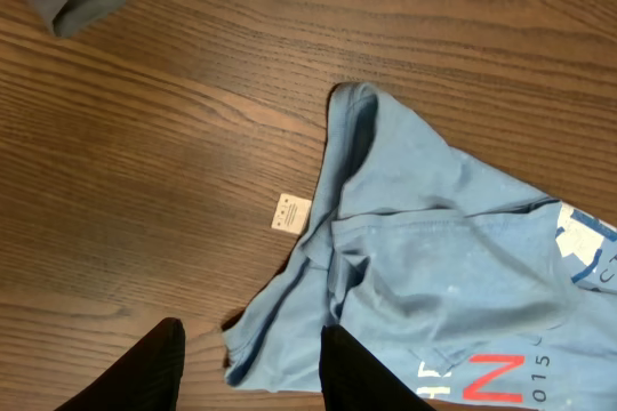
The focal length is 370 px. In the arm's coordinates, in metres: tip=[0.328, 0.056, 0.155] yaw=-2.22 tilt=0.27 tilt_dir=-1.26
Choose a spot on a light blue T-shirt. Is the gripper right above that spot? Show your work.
Light blue T-shirt: at (457, 267)
Spot straight below the gripper: (215, 200)
Error right in the picture ≈ 0.192 m
Error up in the picture ≈ -0.060 m
Picture right, in the arm's axes = (cos(yaw), sin(yaw)) = (cos(-2.22), sin(-2.22)) = (-0.605, -0.797)
Picture up, in the arm's axes = (-sin(yaw), cos(yaw)) = (0.797, -0.605)
Move = error right × picture right + error up × picture up = 0.192 × (-0.605, -0.797) + (-0.060) × (0.797, -0.605) = (-0.164, -0.117) m
Goal = tip + move = (0.328, 0.056) + (-0.164, -0.117) = (0.164, -0.061) m
Distance to move = √((-0.164)² + (-0.117)²) = 0.201 m
Lined up (within 0.02 m)? 0.201 ≥ 0.02, so no
